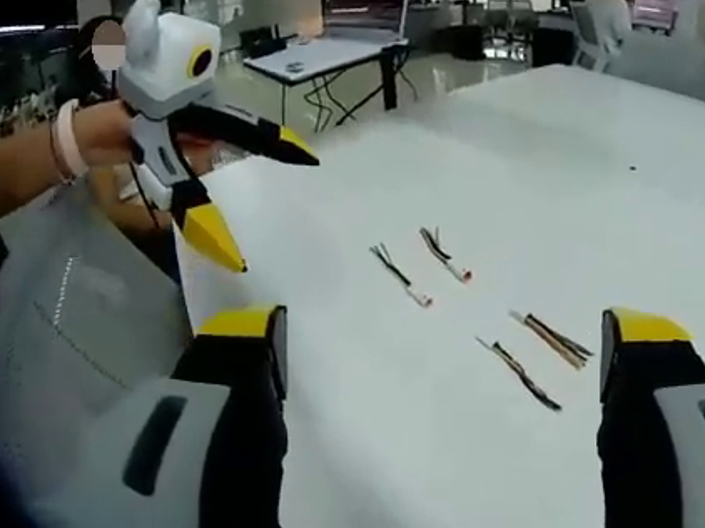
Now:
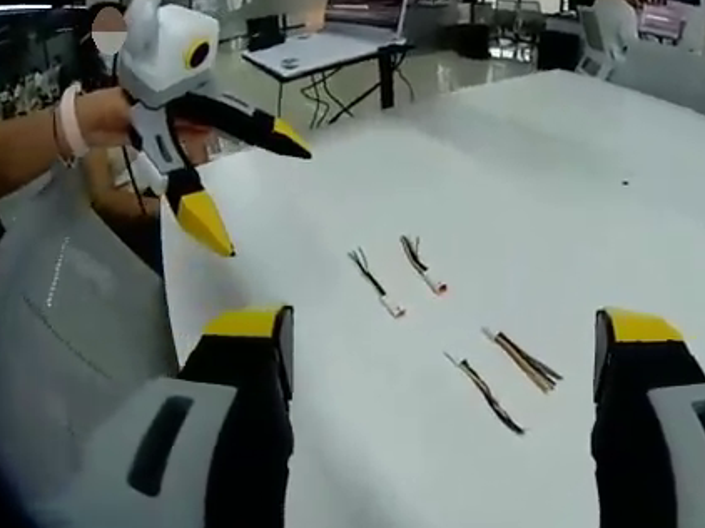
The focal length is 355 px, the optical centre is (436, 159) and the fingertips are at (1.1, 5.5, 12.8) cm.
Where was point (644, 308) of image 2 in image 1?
[650, 305]
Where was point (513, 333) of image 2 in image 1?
[540, 315]
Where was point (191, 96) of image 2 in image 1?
[193, 107]
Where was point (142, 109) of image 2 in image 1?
[144, 120]
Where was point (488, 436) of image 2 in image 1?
[520, 417]
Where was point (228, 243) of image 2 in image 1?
[238, 257]
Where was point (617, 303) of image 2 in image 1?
[625, 299]
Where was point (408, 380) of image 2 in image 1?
[441, 366]
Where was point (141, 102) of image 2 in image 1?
[142, 113]
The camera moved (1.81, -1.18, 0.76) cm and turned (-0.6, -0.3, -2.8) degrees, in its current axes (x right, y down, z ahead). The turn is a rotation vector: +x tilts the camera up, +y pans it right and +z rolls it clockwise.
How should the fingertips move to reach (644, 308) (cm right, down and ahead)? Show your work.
Match in image 1: (650, 305)
Lens distortion: too large to triangulate
Depth ≈ 27.5 cm
Right of the camera ≈ 19.9 cm
Down from the camera ≈ 14.3 cm
From the fingertips = (right, down, depth) - fingertips = (19.9, 14.3, 27.5) - (1.1, 5.5, 12.8) = (18.8, 8.8, 14.7) cm
Is that point where the fingertips would close? no
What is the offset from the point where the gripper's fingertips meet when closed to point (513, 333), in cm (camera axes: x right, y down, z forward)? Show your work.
Match in image 1: (540, 315)
Lens distortion: too large to triangulate
Depth ≈ 26.7 cm
Right of the camera ≈ 6.5 cm
Down from the camera ≈ 14.7 cm
From the fingertips = (right, down, depth) - fingertips = (6.5, 14.7, 26.7) - (1.1, 5.5, 12.8) = (5.4, 9.2, 13.9) cm
Is that point where the fingertips would close? no
